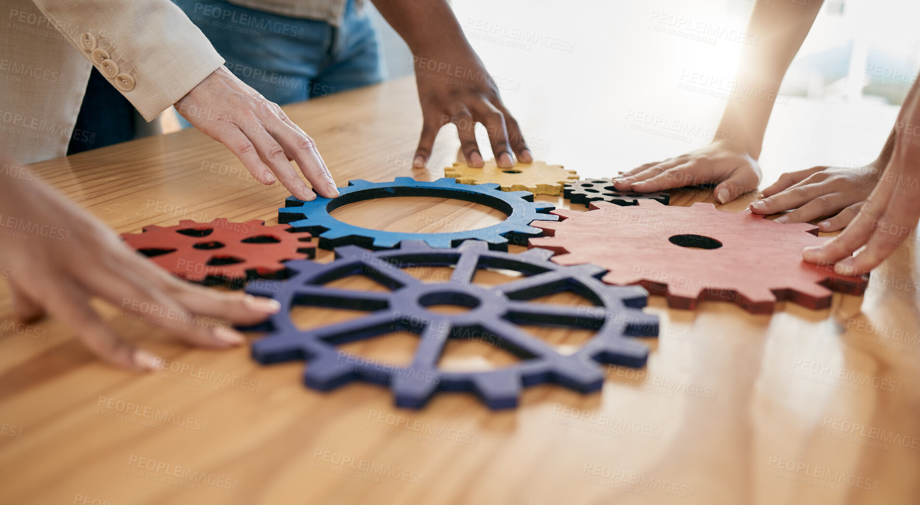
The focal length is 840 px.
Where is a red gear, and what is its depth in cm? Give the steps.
Location: (698, 255)
Edges: (533, 224), (867, 282)
Size in pixels = sqrt((867 - 533)^2 + (282 - 224)^2) = 339 px
Physical size: about 28.6 cm
Depth = focal length * physical size / size in pixels = 840 * 28.6 / 339 = 70.9 cm
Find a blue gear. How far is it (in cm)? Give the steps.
Location: (442, 326)
Edges: (255, 326), (655, 326)
Size in pixels = 655 - 255 = 400 px
Physical size: about 27.4 cm
Depth = focal length * physical size / size in pixels = 840 * 27.4 / 400 = 57.5 cm
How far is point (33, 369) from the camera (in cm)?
53.0
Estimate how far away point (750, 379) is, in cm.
54.9
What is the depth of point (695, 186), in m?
0.97
